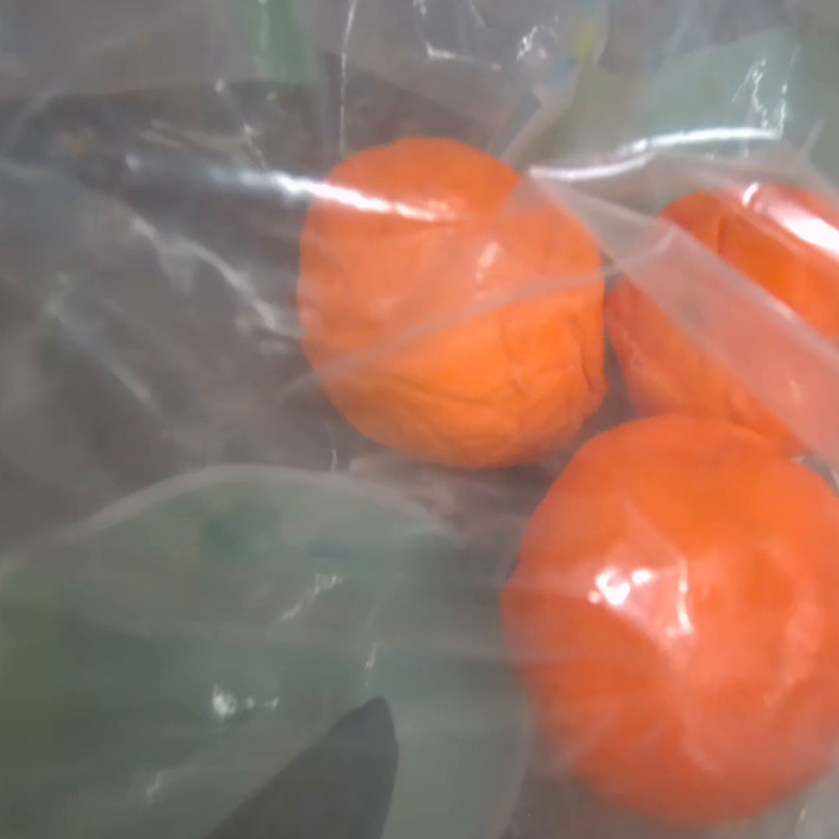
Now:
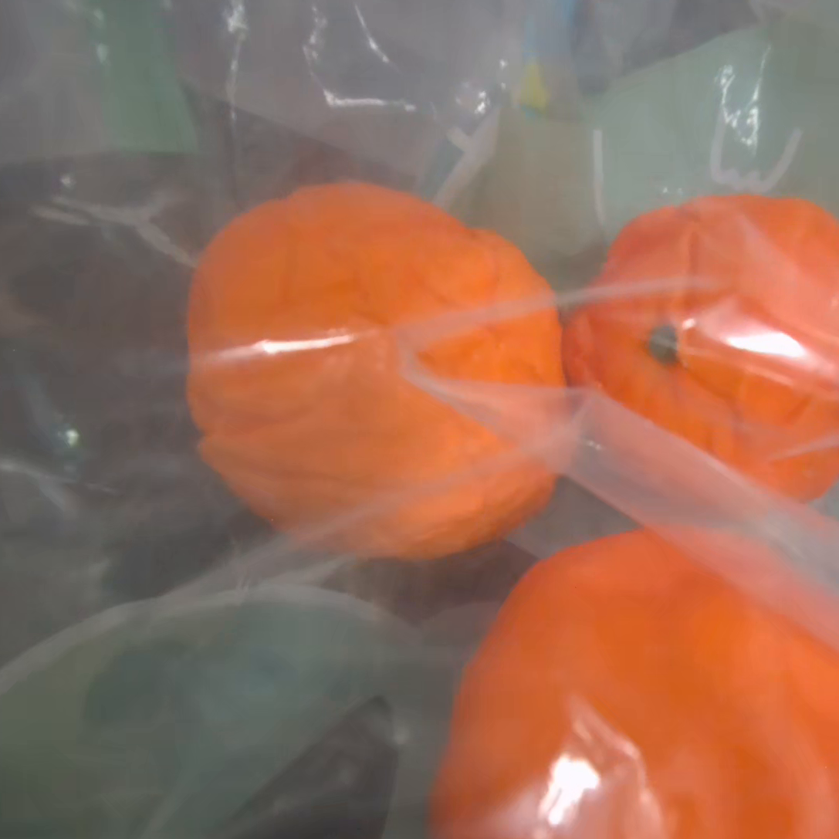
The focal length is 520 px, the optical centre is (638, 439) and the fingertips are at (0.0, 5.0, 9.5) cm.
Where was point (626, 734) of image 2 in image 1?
[671, 540]
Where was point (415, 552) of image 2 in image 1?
[463, 458]
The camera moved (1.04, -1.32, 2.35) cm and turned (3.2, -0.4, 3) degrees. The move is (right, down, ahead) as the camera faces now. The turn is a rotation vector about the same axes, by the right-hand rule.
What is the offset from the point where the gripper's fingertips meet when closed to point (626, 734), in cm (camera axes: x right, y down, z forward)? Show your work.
Same point in image 1: (671, 540)
Lens distortion: small
Without the rotation = (671, 540) rotated by (-3.2, 0.4, -3) degrees = (681, 569)
Disparity in y = 569 − 734 = -165 px
Pixels from centre = 569 − 439 = 130 px
Depth = (focal length × move down − pixels from centre × move ahead) / disparity = (520 × (-1.32) − 130 × 2.35) / (-165) = (-686.4 − 305.5) / (-165) = -991.9 / (-165) = 6.0 cm
Right of the camera ≈ -0.1 cm
Down from the camera ≈ 3.2 cm
Offset = (right, down, depth) − fingertips = (-0.1, 3.2, 6.0) − (0.0, 5.0, 9.5) = (-0.1, -1.8, -3.5) cm
Between the fingers? no
